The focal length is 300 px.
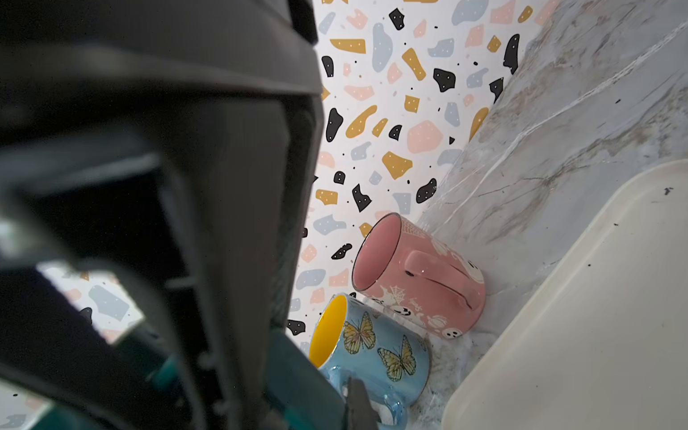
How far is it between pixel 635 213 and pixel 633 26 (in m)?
0.221

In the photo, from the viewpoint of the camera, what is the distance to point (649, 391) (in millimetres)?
171

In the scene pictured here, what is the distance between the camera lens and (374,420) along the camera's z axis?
73mm

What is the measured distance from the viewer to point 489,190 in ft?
1.295

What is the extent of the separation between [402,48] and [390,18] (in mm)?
45

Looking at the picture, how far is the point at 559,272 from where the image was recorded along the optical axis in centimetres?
24.5

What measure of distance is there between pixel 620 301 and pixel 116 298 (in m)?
0.686

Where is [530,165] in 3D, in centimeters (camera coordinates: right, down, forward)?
(21.3, -5.2, 35.3)

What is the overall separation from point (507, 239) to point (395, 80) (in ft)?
1.026

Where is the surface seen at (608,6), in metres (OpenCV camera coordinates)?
(0.312, -0.229, 0.374)

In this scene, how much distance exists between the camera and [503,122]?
44.5cm

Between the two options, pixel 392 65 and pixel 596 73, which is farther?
pixel 392 65

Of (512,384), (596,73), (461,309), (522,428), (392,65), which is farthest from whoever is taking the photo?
(392,65)

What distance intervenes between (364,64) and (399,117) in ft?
0.327

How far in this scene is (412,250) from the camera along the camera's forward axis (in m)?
0.270

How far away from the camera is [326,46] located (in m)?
0.492

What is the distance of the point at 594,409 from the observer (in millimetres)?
187

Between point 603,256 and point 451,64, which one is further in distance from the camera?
point 451,64

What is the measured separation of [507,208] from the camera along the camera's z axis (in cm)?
35.0

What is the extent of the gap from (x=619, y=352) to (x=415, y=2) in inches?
19.65

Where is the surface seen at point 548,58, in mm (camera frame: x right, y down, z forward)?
(278, -198, 427)

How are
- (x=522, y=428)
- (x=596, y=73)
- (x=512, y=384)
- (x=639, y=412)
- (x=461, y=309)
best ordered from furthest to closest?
1. (x=596, y=73)
2. (x=461, y=309)
3. (x=512, y=384)
4. (x=522, y=428)
5. (x=639, y=412)

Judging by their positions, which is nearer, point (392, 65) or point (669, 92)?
point (669, 92)
